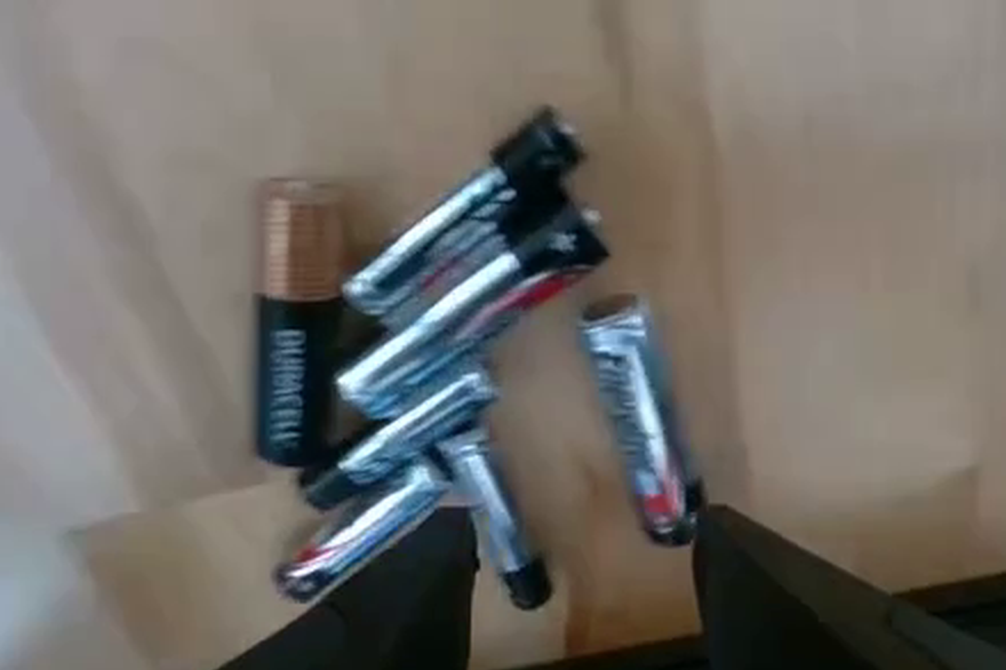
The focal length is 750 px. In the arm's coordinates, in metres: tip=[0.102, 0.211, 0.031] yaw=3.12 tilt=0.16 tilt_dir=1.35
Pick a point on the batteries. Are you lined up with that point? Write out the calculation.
Batteries: pixel (458, 261)
Going straight down, the gripper lands at: (584, 407)
Error right in the picture ≈ -0.022 m
Error up in the picture ≈ 0.033 m
Picture right, in the arm's axes = (cos(yaw), sin(yaw)) = (cos(3.12), sin(3.12)) = (-1.000, 0.022)
Picture up, in the arm's axes = (-sin(yaw), cos(yaw)) = (-0.022, -1.000)
Move = error right × picture right + error up × picture up = -0.022 × (-1.000, 0.022) + 0.033 × (-0.022, -1.000) = (0.021, -0.033) m
Target = tip + move = (0.102, 0.211) + (0.021, -0.033) = (0.123, 0.178) m
Length of the move = √(0.021² + (-0.033)²) = 0.039 m
Lined up (within 0.02 m)? 0.039 ≥ 0.02, so no
